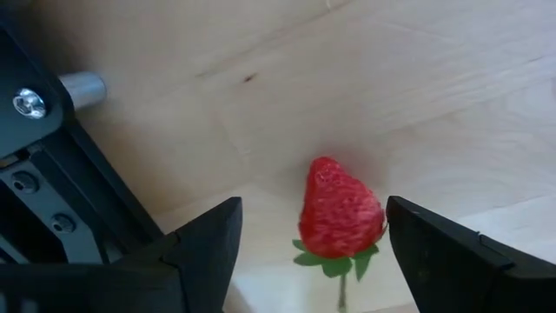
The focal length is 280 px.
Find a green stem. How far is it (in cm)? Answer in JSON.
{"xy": [344, 298], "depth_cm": 14.1}
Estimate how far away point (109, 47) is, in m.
0.095
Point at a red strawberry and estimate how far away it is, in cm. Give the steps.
Position in the image: (342, 214)
Endpoints: (336, 257), (350, 176)
Size in pixels = √((350 - 336)² + (257 - 176)²) = 82 px
Actual size ≈ 2.7 cm
Distance = focal length · actual size / size in pixels = 280 · 2.7 / 82 = 9.2 cm
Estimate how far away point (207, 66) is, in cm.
9.6
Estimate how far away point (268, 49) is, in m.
0.093
